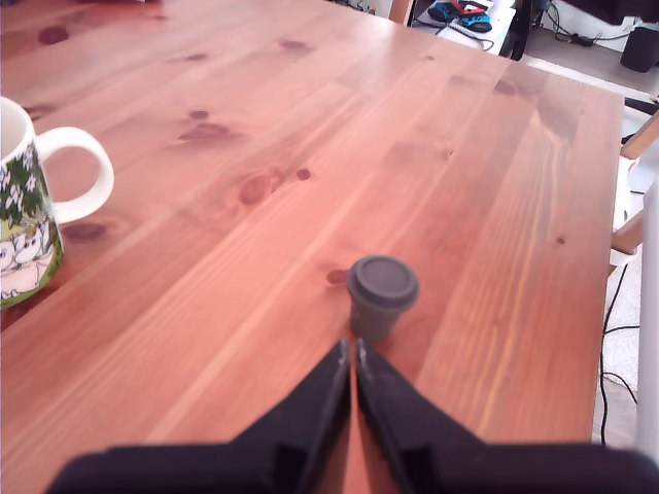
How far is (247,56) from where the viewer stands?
47.0cm

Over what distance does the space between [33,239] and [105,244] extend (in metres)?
0.05

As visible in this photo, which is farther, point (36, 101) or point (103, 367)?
point (36, 101)

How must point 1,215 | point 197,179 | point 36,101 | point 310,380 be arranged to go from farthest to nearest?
1. point 36,101
2. point 197,179
3. point 1,215
4. point 310,380

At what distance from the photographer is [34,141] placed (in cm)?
21.2

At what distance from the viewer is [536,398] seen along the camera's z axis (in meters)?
0.24

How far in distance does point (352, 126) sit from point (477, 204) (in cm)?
13.0

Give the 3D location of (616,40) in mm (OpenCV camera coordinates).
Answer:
(1723, -1281, 2827)

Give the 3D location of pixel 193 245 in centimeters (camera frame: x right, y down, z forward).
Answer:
(-8.4, -0.3, 27.9)

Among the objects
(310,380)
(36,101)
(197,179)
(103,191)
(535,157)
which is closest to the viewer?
(310,380)

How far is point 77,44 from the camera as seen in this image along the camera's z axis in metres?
0.44

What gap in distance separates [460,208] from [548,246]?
0.212 feet

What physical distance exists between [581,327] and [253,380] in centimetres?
19.2

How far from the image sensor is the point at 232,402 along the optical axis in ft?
0.70

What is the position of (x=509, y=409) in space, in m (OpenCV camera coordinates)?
(0.087, 0.078, 0.231)

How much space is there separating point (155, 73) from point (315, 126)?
0.16 meters

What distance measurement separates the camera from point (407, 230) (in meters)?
0.32

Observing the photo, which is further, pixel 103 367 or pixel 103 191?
pixel 103 191

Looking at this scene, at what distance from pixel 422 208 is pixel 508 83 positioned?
262 mm

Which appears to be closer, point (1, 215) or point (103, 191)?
point (1, 215)

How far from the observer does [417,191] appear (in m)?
0.35

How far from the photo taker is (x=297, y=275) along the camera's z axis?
10.78 inches

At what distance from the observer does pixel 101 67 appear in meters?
0.41
